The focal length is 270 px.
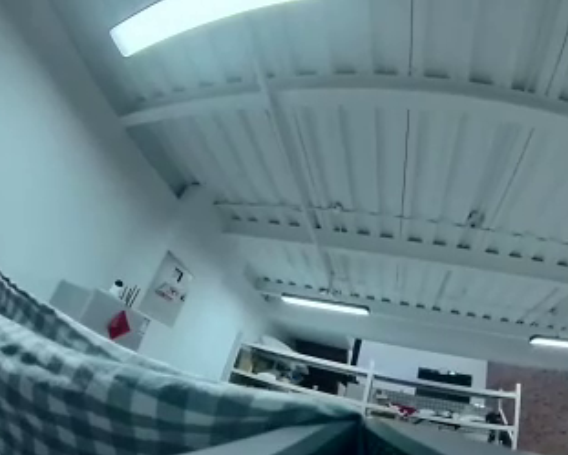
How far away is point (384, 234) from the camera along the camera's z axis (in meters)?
2.403

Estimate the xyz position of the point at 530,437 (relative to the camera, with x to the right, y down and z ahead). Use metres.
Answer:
(4.663, 4.045, 2.881)

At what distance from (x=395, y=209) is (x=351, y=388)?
3.710 m

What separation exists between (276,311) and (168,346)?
7.226ft

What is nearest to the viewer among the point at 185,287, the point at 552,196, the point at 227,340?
the point at 552,196

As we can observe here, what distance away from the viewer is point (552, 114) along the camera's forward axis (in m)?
0.882

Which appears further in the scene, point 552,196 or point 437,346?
point 437,346

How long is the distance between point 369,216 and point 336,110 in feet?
3.220

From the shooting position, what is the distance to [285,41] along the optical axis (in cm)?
146.0

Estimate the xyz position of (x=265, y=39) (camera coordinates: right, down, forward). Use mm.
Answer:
(-148, -1061, 1493)

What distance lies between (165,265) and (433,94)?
238.4cm

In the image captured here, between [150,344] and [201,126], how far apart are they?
6.068 ft

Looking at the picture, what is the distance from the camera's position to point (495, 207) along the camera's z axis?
5.322 ft

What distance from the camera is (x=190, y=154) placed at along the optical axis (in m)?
2.559

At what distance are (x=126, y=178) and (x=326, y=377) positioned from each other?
13.793 ft

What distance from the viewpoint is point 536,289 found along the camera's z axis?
2.004m

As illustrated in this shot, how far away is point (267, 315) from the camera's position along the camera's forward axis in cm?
449.7

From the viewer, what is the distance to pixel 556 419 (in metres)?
2.409

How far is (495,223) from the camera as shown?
5.663 ft

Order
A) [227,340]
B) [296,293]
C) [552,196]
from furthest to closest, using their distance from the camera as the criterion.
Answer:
[296,293], [227,340], [552,196]

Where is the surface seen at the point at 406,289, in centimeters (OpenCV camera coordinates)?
(147.3, 73.5, 302.7)

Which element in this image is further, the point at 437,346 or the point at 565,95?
the point at 437,346

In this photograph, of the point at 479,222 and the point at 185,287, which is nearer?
the point at 479,222
